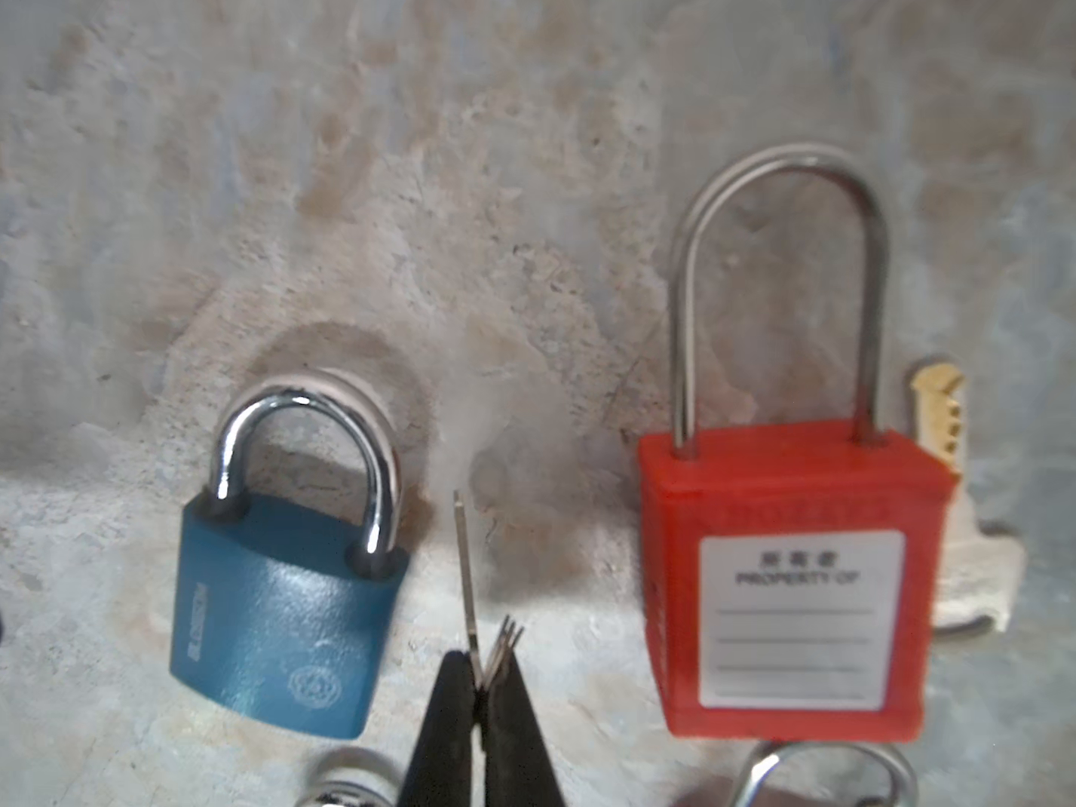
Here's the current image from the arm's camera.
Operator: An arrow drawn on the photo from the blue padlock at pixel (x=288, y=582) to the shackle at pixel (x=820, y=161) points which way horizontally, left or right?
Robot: right
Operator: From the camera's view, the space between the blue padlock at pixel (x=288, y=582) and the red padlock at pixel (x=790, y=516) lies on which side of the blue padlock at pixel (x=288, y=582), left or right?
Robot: right
